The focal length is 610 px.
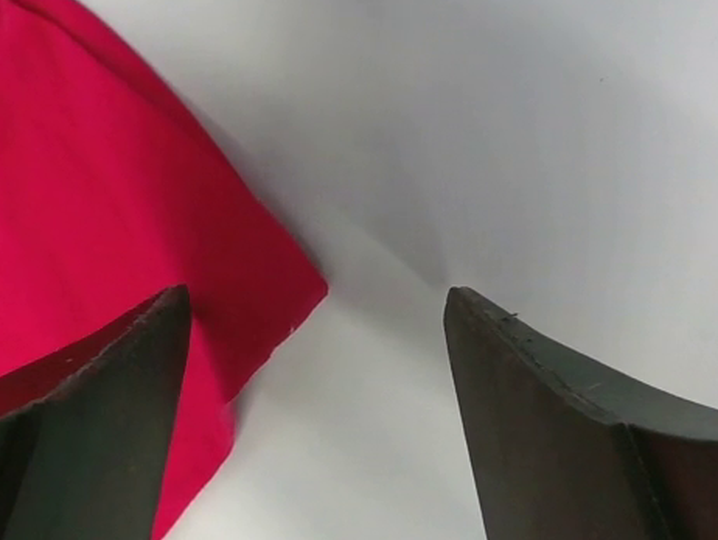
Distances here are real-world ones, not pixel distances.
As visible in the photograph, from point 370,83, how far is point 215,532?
17.4 centimetres

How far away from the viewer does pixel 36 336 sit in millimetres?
212

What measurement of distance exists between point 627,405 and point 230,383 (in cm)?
10.6

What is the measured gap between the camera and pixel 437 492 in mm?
187

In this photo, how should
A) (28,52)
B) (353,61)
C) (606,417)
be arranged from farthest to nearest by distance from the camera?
1. (28,52)
2. (353,61)
3. (606,417)

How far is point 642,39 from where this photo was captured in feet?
0.411

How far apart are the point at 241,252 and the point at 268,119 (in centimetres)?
3.7

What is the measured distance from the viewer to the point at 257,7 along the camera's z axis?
0.478 feet

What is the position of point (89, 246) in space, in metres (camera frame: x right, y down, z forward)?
(-0.087, -0.007, 0.190)

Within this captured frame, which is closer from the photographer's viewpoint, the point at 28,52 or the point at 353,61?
the point at 353,61

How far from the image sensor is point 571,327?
15.5 cm

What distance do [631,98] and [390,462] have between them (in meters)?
0.121

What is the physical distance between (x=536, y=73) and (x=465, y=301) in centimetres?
5.2

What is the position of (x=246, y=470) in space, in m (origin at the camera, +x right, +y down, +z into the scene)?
(-0.039, 0.068, 0.210)

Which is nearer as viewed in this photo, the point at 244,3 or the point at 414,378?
the point at 244,3

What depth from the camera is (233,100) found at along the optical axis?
0.516 ft

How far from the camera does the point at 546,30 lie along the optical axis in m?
0.130

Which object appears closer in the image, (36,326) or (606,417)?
(606,417)

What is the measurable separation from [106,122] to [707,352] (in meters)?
0.165

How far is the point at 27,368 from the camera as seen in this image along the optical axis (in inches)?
3.65

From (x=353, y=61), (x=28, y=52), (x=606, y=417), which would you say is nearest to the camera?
(x=606, y=417)

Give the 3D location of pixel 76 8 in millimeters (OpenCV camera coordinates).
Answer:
(-78, -72, 159)

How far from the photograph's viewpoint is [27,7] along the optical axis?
0.161 m
